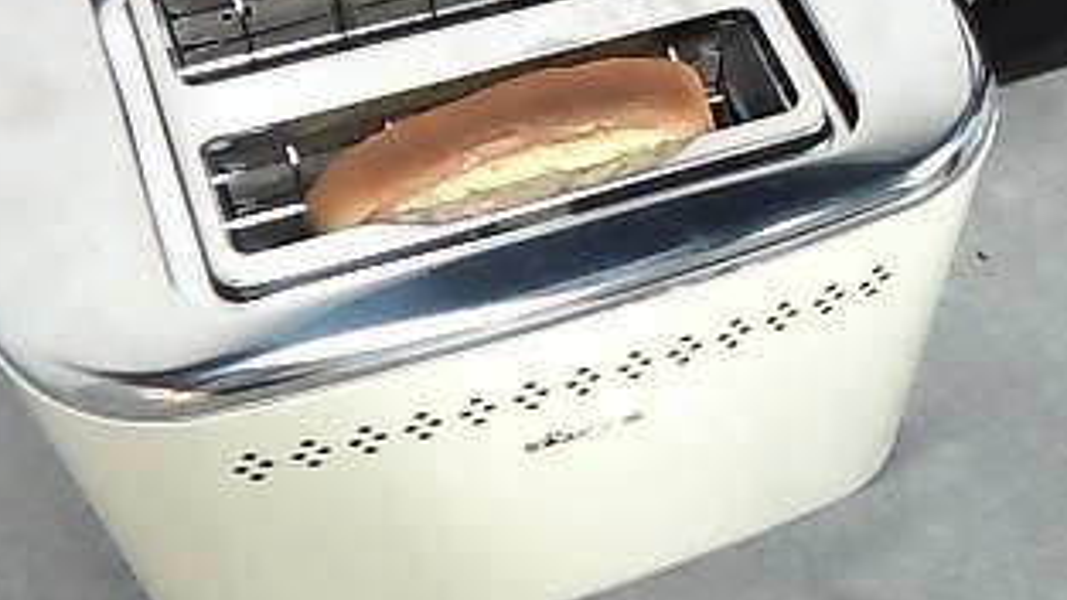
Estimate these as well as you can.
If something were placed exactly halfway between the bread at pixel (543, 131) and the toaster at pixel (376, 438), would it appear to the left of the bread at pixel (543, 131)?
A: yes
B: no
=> A
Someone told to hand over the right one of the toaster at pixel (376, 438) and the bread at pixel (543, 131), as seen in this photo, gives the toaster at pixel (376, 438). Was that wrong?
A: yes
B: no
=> A
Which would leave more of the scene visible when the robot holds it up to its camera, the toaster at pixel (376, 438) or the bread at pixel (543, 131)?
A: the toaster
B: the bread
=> B
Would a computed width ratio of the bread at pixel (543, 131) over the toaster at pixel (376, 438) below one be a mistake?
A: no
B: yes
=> A
